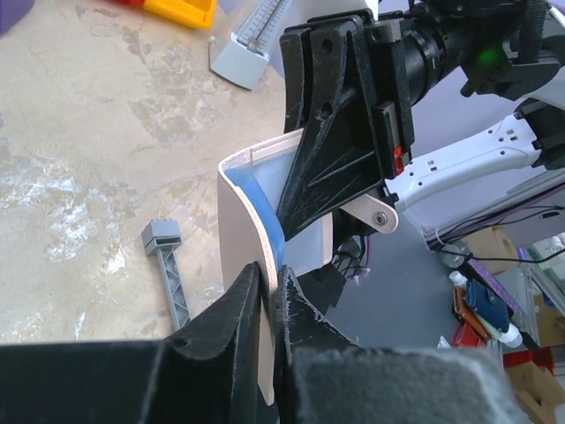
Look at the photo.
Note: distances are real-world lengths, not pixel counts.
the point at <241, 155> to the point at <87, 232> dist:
27 cm.
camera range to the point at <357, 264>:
60 cm.
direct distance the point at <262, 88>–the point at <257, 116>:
9 cm.
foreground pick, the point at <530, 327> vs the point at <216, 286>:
The point at <216, 286>.
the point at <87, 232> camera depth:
36 cm.
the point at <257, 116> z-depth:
64 cm.
